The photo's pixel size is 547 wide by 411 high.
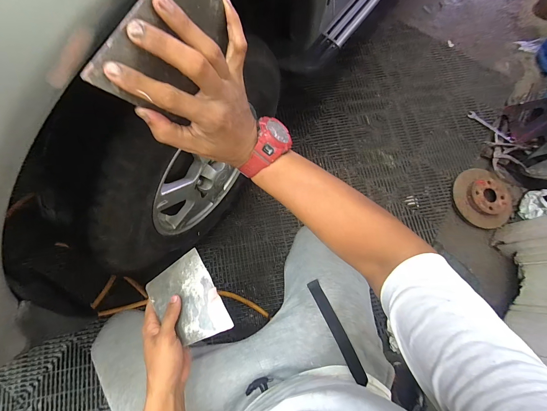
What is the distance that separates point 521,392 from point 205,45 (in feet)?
1.21

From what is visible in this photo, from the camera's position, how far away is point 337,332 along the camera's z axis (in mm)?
536

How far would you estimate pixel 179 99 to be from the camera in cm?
23.5

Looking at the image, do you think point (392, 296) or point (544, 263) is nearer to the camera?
point (392, 296)

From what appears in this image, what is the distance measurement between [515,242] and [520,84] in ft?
2.55

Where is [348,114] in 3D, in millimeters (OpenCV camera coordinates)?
(304, -372, 1086)

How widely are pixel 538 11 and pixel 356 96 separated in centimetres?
112.3

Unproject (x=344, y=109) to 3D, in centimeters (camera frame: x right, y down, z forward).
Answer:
(29.2, -39.2, 108.6)

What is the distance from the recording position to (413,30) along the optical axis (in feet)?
4.33

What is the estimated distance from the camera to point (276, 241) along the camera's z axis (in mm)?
938

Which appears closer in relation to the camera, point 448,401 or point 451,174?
point 448,401

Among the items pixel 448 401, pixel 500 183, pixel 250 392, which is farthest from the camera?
pixel 500 183

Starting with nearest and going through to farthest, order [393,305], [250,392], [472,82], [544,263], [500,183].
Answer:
[393,305]
[250,392]
[544,263]
[500,183]
[472,82]

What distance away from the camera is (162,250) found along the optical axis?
63.1 centimetres

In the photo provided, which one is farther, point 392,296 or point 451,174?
point 451,174

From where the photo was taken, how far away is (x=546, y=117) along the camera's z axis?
981mm

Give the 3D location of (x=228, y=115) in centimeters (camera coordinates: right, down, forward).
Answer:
(-4.5, -9.1, 27.0)

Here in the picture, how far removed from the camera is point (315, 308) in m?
0.56

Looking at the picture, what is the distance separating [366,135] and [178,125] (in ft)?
3.08

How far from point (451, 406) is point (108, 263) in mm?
535

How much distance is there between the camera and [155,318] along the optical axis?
1.385ft

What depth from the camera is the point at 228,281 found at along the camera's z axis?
89.4cm

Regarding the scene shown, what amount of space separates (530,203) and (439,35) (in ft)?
2.86
